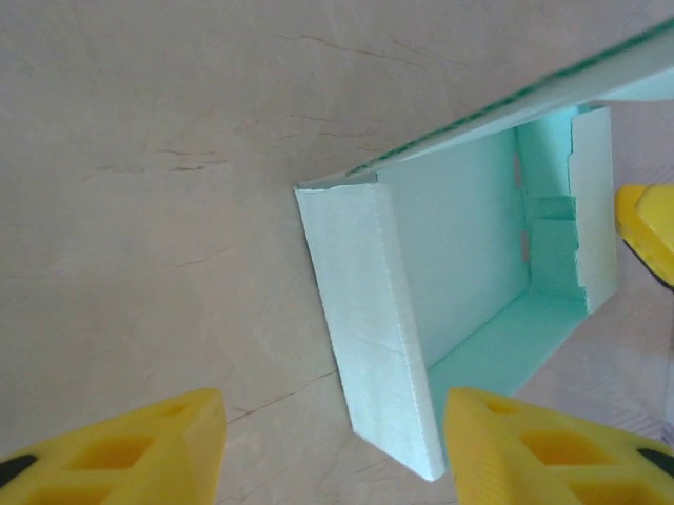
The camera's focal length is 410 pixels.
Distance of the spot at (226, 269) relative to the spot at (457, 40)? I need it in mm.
about 154 mm
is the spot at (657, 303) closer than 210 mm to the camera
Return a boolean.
false
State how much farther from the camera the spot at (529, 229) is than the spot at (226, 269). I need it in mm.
about 99 mm
